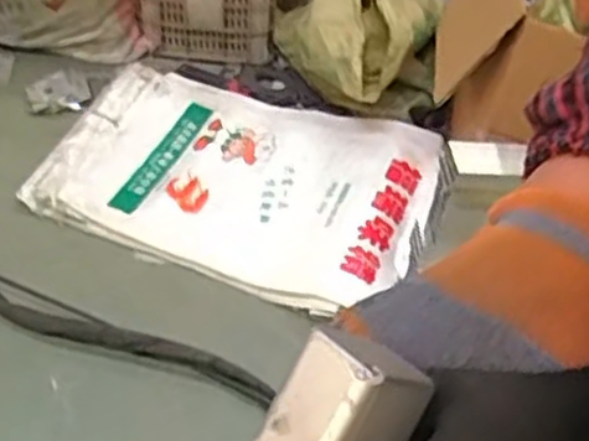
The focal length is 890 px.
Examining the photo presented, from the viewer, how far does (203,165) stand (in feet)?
6.248

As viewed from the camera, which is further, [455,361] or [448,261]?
[448,261]

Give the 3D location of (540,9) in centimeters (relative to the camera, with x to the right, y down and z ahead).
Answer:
(43.0, -37.2, 158.5)

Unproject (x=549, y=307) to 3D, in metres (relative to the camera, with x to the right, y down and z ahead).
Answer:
(0.090, 0.031, 0.322)

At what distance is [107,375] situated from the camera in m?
1.527

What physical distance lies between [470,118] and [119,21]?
0.921 m

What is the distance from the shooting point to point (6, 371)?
1520 millimetres

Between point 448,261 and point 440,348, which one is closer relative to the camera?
point 440,348

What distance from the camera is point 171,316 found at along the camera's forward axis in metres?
1.603

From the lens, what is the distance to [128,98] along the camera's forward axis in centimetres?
198.5

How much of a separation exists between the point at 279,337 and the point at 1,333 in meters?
0.492

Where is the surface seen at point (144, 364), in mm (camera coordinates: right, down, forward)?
(-260, 248, 1539)

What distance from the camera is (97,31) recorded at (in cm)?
212.2

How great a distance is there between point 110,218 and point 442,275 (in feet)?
4.815

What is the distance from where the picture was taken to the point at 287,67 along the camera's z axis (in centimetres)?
218.2

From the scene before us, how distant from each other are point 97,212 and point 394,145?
65.6 cm

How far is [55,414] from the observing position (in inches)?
58.11

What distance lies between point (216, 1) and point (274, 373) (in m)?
0.984

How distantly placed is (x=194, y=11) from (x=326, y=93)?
1.220 ft

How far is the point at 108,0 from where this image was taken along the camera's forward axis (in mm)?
2095
